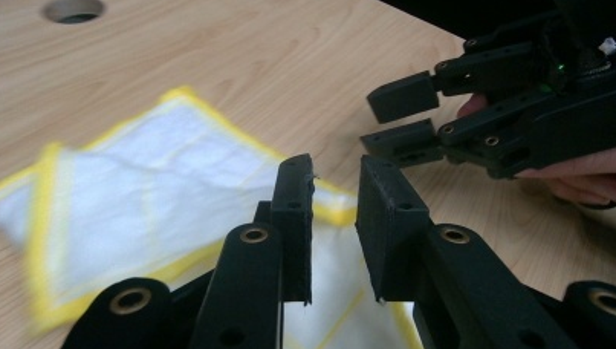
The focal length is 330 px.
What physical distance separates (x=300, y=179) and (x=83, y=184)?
0.15 m

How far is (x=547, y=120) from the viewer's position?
0.436 feet

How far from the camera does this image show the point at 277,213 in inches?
2.98

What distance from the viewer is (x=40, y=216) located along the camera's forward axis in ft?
0.52

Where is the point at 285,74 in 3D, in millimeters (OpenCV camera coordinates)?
(-19, -83, 273)

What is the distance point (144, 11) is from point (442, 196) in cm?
30.3

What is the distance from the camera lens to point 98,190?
17.4cm

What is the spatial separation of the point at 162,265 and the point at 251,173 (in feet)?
0.24

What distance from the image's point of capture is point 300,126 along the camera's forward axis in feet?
0.78

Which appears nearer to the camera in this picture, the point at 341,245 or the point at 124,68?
the point at 341,245

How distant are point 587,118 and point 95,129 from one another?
0.26 meters

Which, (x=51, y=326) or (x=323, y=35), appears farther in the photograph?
(x=323, y=35)

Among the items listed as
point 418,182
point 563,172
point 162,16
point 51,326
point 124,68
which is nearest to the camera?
point 51,326

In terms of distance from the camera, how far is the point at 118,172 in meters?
0.19

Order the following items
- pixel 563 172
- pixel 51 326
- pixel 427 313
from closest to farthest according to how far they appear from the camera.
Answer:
1. pixel 427 313
2. pixel 51 326
3. pixel 563 172

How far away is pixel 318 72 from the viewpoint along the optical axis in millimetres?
280

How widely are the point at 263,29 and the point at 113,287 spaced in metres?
0.29

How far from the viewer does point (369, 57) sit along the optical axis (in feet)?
1.00

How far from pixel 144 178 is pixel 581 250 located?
0.27 meters

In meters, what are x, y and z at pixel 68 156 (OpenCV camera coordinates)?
(-0.138, -0.010, 0.188)

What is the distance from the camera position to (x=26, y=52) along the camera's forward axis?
0.25 metres

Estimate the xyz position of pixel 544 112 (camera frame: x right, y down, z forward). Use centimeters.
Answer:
(9.6, -2.5, 13.4)

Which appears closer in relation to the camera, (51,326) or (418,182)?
(51,326)
